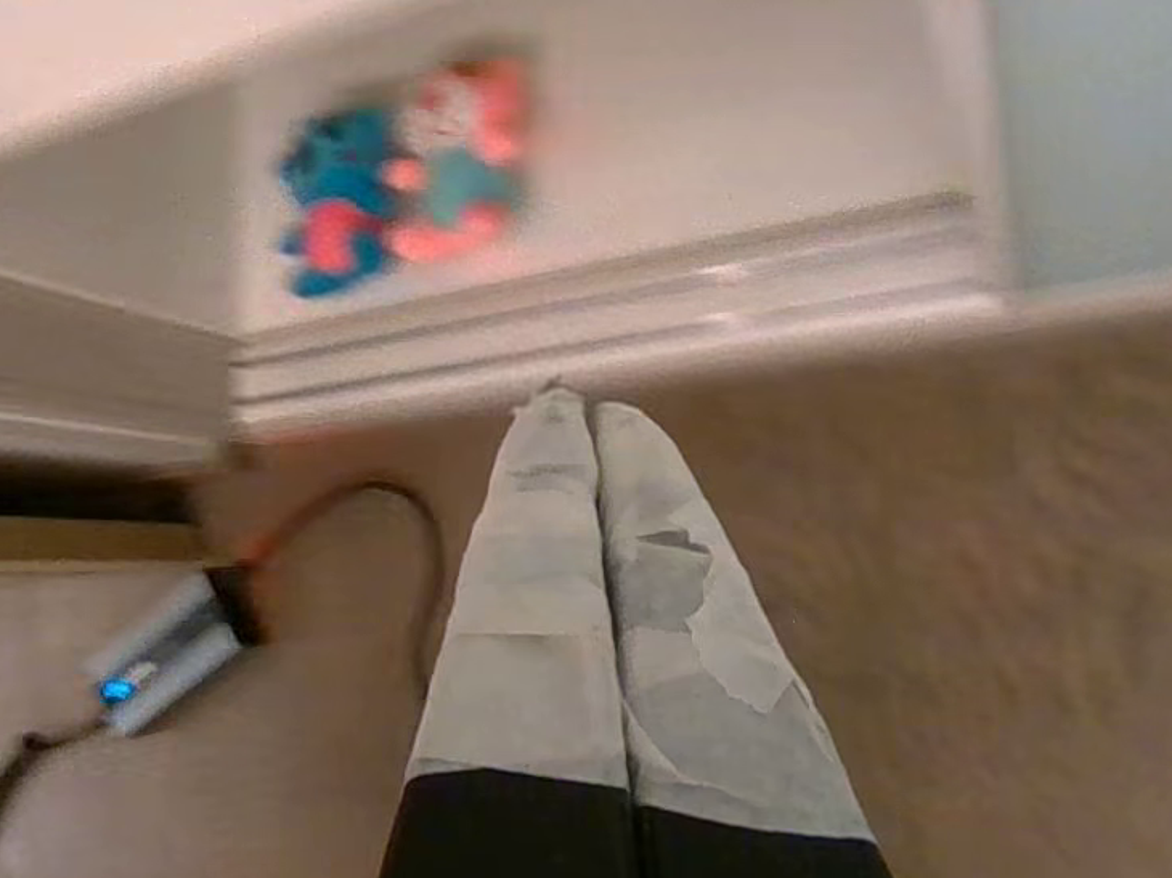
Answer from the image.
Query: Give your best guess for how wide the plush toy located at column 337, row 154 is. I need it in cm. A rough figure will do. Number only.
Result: 10
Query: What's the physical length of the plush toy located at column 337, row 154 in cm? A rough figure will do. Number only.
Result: 17
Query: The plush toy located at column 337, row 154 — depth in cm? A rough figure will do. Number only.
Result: 100
